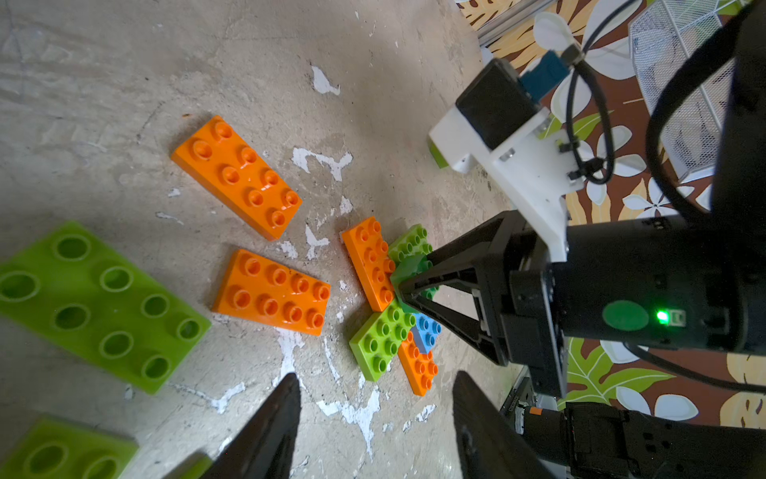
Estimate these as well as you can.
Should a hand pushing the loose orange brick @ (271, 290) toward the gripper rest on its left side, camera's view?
Yes
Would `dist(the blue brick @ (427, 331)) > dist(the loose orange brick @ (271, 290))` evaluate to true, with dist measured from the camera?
Yes
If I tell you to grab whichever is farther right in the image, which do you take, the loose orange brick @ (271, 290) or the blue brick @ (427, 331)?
The blue brick
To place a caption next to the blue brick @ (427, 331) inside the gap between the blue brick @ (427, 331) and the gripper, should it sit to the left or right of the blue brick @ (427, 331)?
Left
